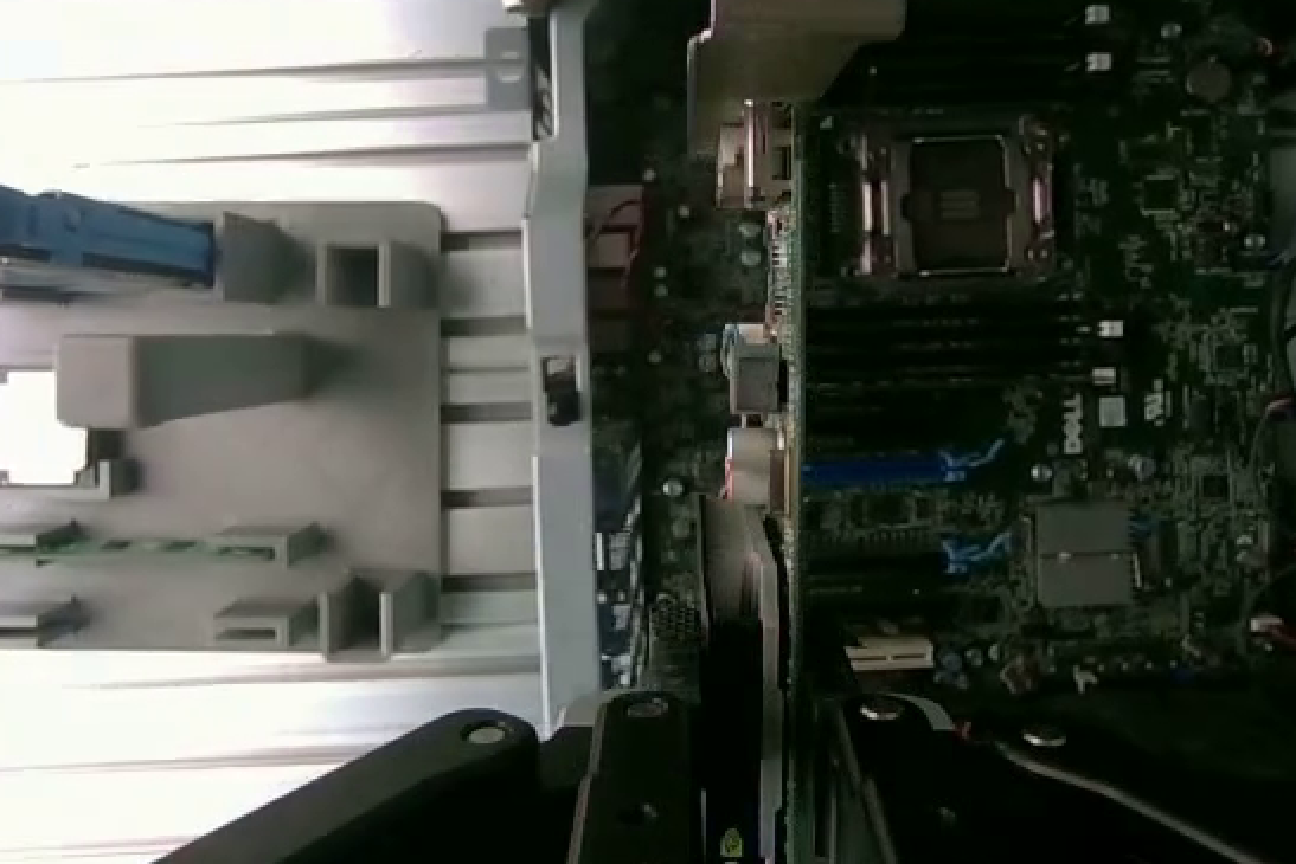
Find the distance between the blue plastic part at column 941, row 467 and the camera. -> 40.9 centimetres
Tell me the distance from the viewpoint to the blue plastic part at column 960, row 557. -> 40.6 centimetres
